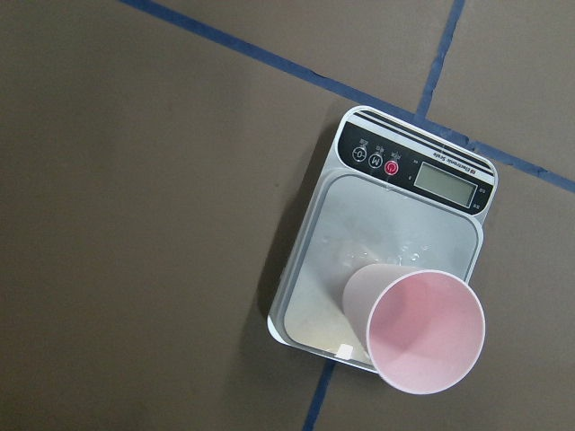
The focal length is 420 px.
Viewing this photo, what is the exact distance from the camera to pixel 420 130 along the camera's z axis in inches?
13.65

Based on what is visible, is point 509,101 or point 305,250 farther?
point 509,101

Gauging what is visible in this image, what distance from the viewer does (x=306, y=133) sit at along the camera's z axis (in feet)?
1.16

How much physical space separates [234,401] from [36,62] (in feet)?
1.04

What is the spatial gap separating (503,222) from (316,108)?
7.96 inches

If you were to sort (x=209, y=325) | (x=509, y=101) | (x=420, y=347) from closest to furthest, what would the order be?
(x=420, y=347) < (x=209, y=325) < (x=509, y=101)

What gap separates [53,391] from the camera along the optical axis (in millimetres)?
338

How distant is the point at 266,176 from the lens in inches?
13.81

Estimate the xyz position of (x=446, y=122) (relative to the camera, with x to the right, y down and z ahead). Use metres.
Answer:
(0.141, -0.085, 0.370)

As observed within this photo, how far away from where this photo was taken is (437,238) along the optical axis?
340mm

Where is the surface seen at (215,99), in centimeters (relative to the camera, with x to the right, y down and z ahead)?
(-5.9, -9.7, 33.9)

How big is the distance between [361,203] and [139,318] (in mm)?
204

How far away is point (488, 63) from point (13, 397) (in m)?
0.49

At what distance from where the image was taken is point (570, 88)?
1.262 feet

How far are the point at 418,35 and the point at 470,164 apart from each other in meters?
0.12

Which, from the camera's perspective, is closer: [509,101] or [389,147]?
[389,147]

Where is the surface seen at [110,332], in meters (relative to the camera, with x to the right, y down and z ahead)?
(-0.145, 0.094, 0.341)

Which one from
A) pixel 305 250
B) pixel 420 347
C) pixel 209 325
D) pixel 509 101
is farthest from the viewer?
pixel 509 101

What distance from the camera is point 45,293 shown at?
33.1 cm

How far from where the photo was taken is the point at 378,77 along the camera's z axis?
1.174 feet

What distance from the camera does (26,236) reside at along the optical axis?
1.070 feet

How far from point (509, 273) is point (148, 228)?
327mm
